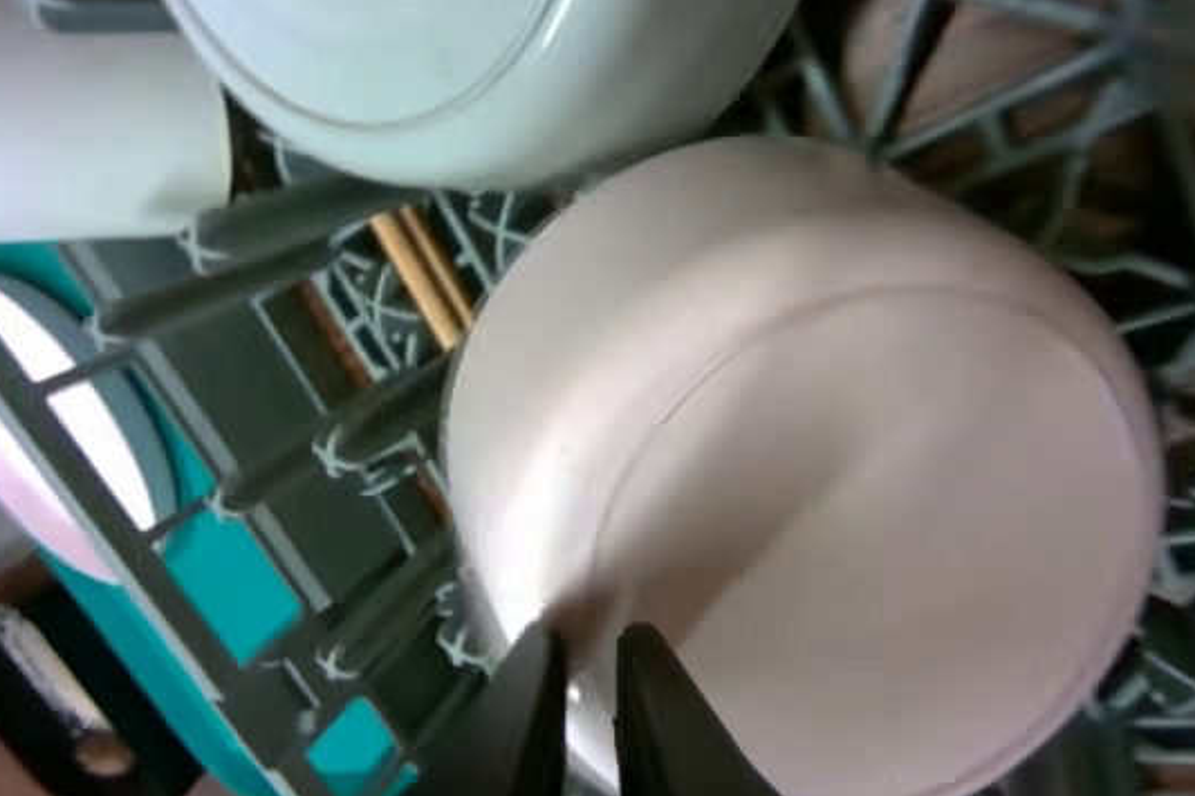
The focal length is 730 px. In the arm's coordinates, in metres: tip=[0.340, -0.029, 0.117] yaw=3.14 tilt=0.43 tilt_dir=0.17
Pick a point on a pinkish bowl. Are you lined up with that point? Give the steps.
Pinkish bowl: pixel (844, 442)
Going straight down, the gripper lands at: (588, 660)
Error right in the image ~ 0.024 m
Error up in the image ~ 0.028 m
Image right, in the arm's axes = (cos(yaw), sin(yaw)) = (cos(3.14), sin(3.14)) = (-1.000, 0.002)
Image up, in the arm's axes = (-sin(yaw), cos(yaw)) = (-0.002, -1.000)
Move = error right * image right + error up * image up = 0.024 * (-1.000, 0.002) + 0.028 * (-0.002, -1.000) = (-0.024, -0.028) m
Target = tip + move = (0.340, -0.029) + (-0.024, -0.028) = (0.316, -0.057) m
Distance to move = sqrt((-0.024)**2 + (-0.028)**2) = 0.037 m
Lined up (within 0.02 m)? 0.037 >= 0.02, so no
